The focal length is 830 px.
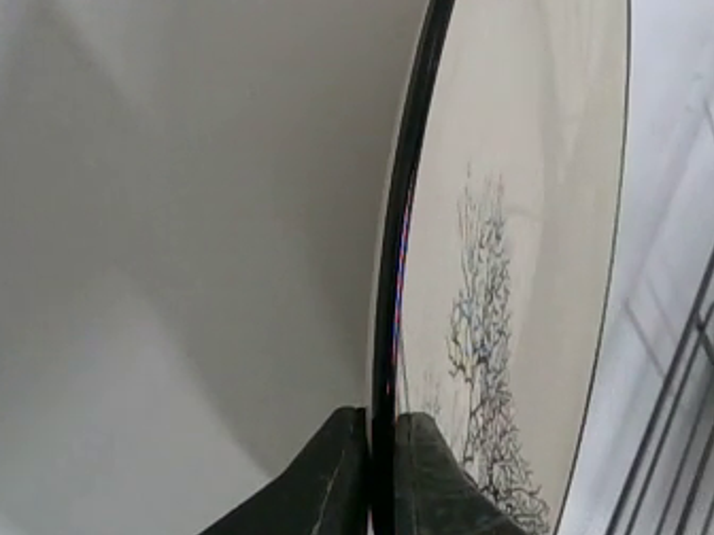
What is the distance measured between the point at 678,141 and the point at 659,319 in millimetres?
77

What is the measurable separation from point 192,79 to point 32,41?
3.3 centimetres

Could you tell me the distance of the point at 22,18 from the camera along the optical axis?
14.8cm

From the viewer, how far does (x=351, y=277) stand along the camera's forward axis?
0.210m

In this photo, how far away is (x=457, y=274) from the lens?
176 millimetres

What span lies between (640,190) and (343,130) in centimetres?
16.9

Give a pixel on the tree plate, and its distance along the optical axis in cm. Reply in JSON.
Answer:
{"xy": [523, 130], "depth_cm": 19.9}

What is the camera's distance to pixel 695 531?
1.341 ft

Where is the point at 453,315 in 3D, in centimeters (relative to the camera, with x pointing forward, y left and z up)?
(17.6, -2.1, -1.0)

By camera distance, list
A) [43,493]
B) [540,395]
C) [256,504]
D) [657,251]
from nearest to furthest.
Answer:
[256,504]
[43,493]
[540,395]
[657,251]

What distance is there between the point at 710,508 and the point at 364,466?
0.363 metres

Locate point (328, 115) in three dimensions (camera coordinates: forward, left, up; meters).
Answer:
(0.200, 0.006, 0.035)

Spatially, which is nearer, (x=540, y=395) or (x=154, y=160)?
(x=154, y=160)

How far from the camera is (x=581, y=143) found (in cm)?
23.5

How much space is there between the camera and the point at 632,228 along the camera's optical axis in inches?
12.82

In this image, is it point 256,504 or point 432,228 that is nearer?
point 256,504

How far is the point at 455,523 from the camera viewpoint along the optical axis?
0.088 metres

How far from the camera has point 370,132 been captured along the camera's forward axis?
0.211 metres
